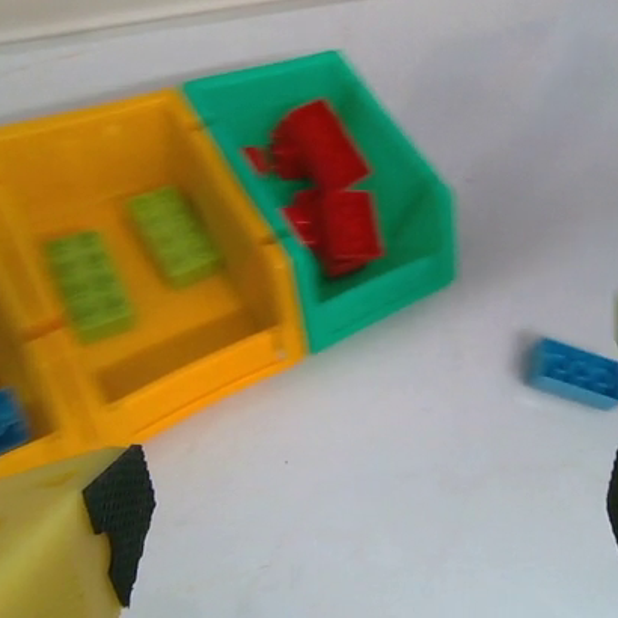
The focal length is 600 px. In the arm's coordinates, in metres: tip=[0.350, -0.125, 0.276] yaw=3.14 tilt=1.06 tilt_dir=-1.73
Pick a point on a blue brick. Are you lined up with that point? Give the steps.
Blue brick: pixel (562, 370)
Spot straight below the gripper: (240, 596)
Error right in the picture ≈ 0.203 m
Error up in the picture ≈ 0.138 m
Picture right, in the arm's axes = (cos(yaw), sin(yaw)) = (cos(3.14), sin(3.14)) = (-1.000, 0.002)
Picture up, in the arm's axes = (-sin(yaw), cos(yaw)) = (-0.002, -1.000)
Move = error right × picture right + error up × picture up = 0.203 × (-1.000, 0.002) + 0.138 × (-0.002, -1.000) = (-0.203, -0.138) m
New position = tip + move = (0.350, -0.125) + (-0.203, -0.138) = (0.147, -0.263) m
Length of the move = √((-0.203)² + (-0.138)²) = 0.245 m
Lined up (within 0.02 m)? 0.245 ≥ 0.02, so no
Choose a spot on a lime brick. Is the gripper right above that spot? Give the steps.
Lime brick: pixel (83, 270)
Spot straight below the gripper: (240, 596)
Error right in the picture ≈ -0.111 m
Error up in the picture ≈ 0.163 m
Picture right, in the arm's axes = (cos(yaw), sin(yaw)) = (cos(3.14), sin(3.14)) = (-1.000, 0.002)
Picture up, in the arm's axes = (-sin(yaw), cos(yaw)) = (-0.002, -1.000)
Move = error right × picture right + error up × picture up = -0.111 × (-1.000, 0.002) + 0.163 × (-0.002, -1.000) = (0.111, -0.163) m
New position = tip + move = (0.350, -0.125) + (0.111, -0.163) = (0.461, -0.288) m
Length of the move = √(0.111² + (-0.163)²) = 0.197 m
Lined up (within 0.02 m)? 0.197 ≥ 0.02, so no
